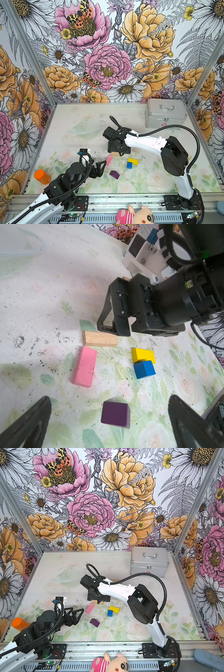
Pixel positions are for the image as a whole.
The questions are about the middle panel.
Judging by eye, the purple block at (115, 414) is 0.200 m from the camera.
Aligning the claw with the purple block at (115, 414) in the gripper frame takes 0.009 m to the right and 0.112 m down.
